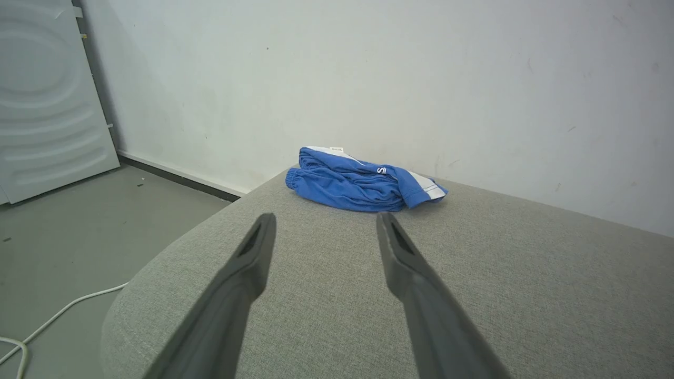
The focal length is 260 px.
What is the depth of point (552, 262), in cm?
29.3
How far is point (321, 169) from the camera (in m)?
0.43
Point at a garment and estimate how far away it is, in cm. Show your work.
Location: (347, 183)
Edges: (357, 211), (373, 164)
Size in pixels = sqrt((373 - 357)**2 + (211 - 164)**2) = 50 px
Physical size ~ 7.2 cm
Distance = focal length * physical size / size in pixels = 260 * 7.2 / 50 = 37.4 cm
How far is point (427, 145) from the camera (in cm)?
66.2
